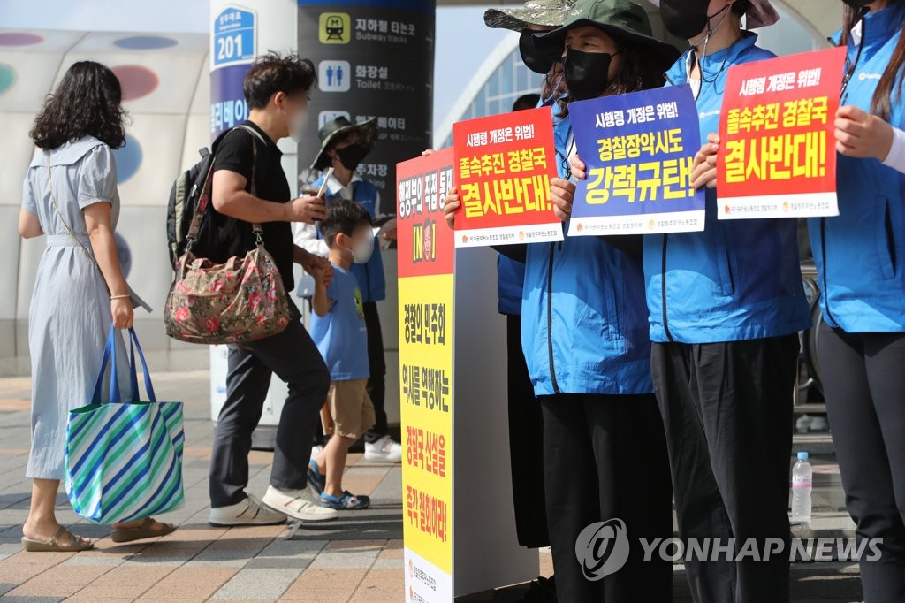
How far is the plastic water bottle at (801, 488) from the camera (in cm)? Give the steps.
Endpoints: (803, 451), (800, 524)
Physical size ≈ 30.7 cm
Size in pixels = √((803 − 800)² + (524 − 451)²) = 73 px
Focal length ≈ 1170 px
Depth = focal length × physical size / size in pixels = 1170 × 30.7 / 73 = 492.0 cm
